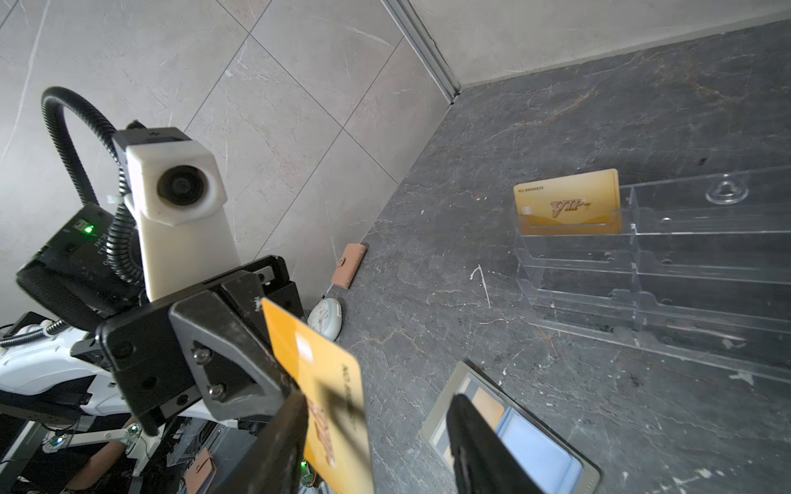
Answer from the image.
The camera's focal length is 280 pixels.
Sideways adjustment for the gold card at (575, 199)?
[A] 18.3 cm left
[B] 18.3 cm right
B
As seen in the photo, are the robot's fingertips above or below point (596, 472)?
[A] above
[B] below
A
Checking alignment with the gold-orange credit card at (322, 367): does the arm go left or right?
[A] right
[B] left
B
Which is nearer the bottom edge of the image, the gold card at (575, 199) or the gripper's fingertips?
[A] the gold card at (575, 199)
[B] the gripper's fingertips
B
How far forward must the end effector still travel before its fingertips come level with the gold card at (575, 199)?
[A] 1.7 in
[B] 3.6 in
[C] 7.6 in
C
